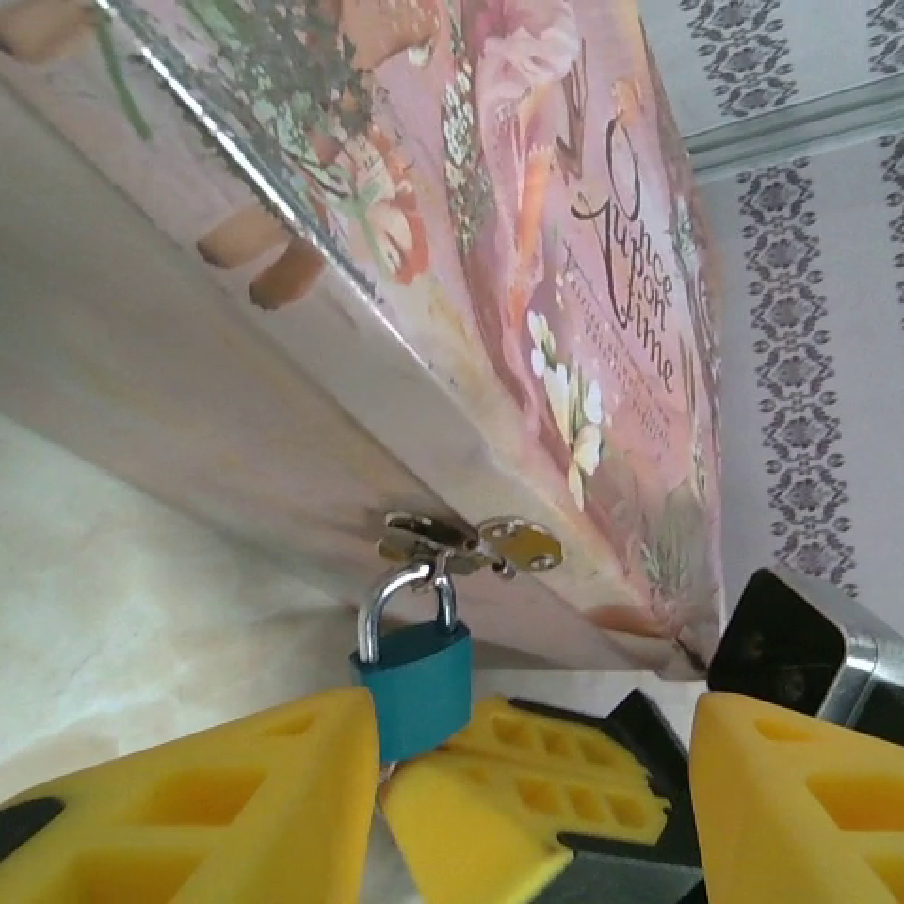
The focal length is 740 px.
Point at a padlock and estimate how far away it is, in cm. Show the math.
Position in the image: (417, 669)
Edges: (357, 677), (469, 642)
Apparent size = √((469 − 357)² + (677 − 642)²) = 117 px
Actual size ≈ 2.4 cm
Distance = focal length × actual size / apparent size = 740 × 2.4 / 117 = 15.2 cm
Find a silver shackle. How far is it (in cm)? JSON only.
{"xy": [420, 573], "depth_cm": 14.5}
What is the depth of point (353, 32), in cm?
8.8
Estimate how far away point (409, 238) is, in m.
0.096
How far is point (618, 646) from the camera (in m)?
0.201
